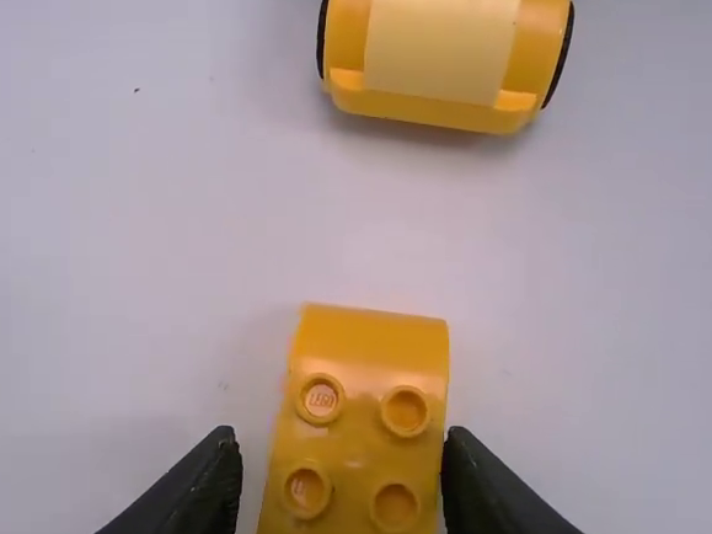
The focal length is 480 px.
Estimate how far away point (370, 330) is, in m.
0.098
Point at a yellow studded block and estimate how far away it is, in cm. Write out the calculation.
Location: (352, 485)
Endpoints: (274, 436), (441, 450)
Size in pixels = √((441 - 274)² + (450 - 436)²) = 168 px
Actual size ≈ 3.1 cm
Distance from the camera = focal length × actual size / size in pixels = 480 × 3.1 / 168 = 8.9 cm
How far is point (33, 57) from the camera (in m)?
0.154
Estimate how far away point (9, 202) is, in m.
0.137
